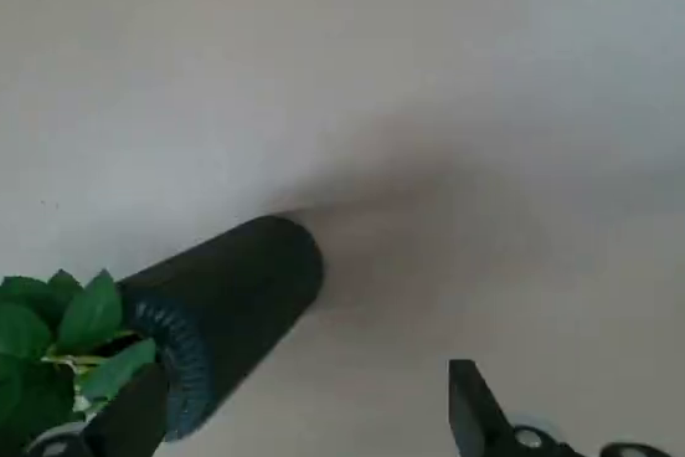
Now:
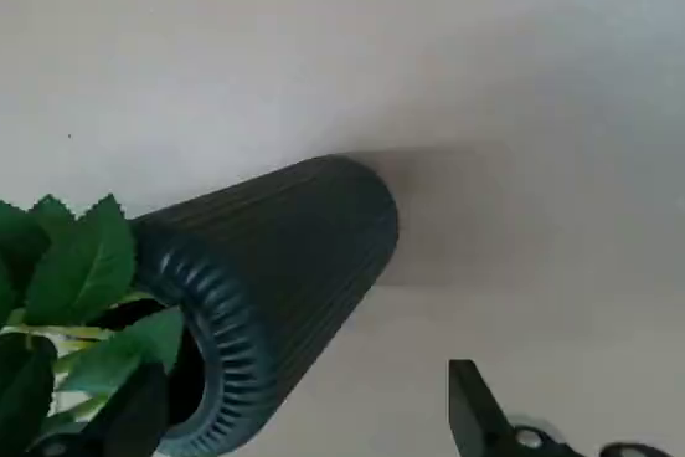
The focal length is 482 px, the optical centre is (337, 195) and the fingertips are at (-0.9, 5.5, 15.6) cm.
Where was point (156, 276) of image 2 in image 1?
[136, 319]
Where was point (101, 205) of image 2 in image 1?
[99, 278]
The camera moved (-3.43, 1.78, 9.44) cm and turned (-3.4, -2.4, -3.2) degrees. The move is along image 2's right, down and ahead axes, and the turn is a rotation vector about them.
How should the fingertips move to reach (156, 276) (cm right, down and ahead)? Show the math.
Same point in image 1: (136, 319)
Lens distortion: small
Without the rotation = (136, 319) rotated by (3.4, 2.4, 3.2) degrees = (156, 277)
Disparity in y = 277 - 276 = 1 px, too small to triangulate
Depth by eye ≈ 15.1 cm
Right of the camera = (x - centre x) * depth / focal length = (156 - 337) * 15.1 / 482 = -5.7 cm
Down from the camera = (y - centre y) * depth / focal length = (276 - 195) * 15.1 / 482 = 2.5 cm
Offset = (right, down, depth) - fingertips = (-5.7, 2.5, 15.1) - (-0.9, 5.5, 15.6) = (-4.8, -3.0, -0.5) cm
Would the fingertips close on that exact spot? no
